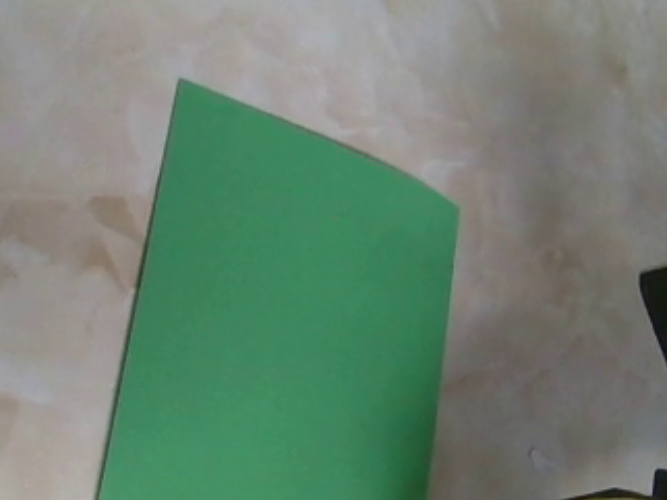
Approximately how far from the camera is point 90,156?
168 mm

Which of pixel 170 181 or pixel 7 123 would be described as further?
pixel 170 181

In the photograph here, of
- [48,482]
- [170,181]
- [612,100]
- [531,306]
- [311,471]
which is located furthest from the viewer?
[612,100]

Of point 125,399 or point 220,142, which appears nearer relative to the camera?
point 125,399

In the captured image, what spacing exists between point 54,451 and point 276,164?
89mm

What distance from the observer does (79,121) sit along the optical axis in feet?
0.549

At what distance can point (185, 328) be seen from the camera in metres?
0.182

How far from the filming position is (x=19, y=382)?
152mm

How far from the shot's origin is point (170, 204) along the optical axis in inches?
7.16

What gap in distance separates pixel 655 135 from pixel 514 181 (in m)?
0.104

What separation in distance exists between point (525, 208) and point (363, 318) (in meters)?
0.087

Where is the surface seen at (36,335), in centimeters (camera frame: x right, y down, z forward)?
(-5.9, 1.7, 15.6)

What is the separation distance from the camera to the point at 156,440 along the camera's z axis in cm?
17.3

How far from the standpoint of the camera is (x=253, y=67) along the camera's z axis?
8.00 inches

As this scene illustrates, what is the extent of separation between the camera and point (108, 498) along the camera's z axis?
0.538ft

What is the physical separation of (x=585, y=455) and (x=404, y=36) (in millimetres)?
161

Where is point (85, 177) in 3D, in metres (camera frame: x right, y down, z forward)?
(-0.052, -0.015, 0.167)

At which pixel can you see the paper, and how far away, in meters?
(274, 482), 0.197 meters
